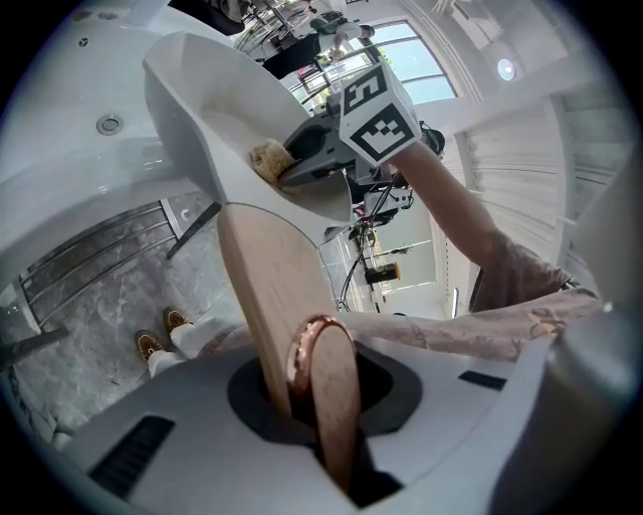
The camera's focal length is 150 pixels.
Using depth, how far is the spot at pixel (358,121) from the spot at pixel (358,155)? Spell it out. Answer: Four centimetres
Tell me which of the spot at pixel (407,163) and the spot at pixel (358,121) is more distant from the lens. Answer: The spot at pixel (407,163)
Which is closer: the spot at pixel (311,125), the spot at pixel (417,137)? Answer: The spot at pixel (417,137)
